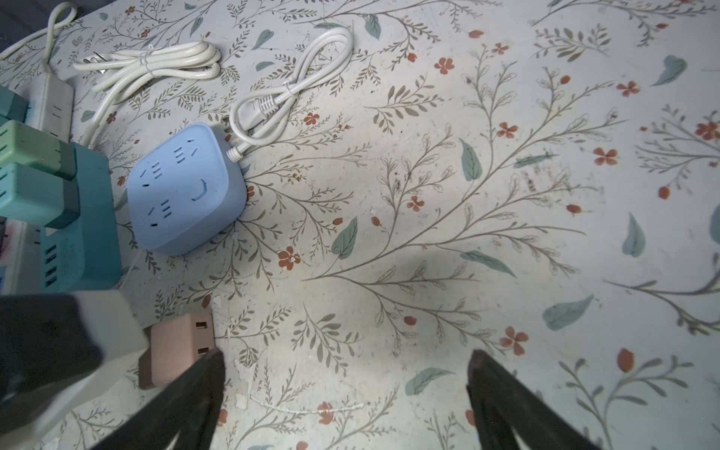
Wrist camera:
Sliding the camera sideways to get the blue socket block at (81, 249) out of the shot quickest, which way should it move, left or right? right
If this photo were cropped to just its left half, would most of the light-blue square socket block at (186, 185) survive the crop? yes
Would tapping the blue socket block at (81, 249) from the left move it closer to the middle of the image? yes
